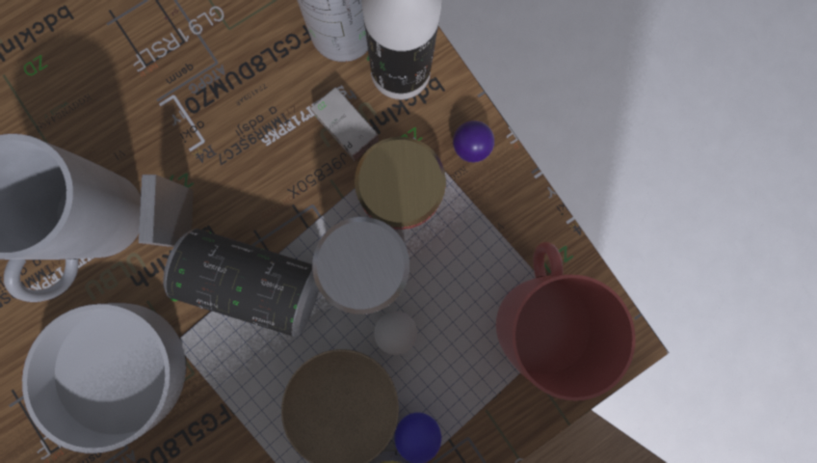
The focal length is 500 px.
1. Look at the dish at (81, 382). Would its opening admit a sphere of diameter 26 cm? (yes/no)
no
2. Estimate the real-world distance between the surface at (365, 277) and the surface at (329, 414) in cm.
17
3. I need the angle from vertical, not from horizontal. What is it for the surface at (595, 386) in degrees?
0
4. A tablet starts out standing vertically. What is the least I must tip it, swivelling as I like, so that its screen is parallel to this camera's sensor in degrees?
85
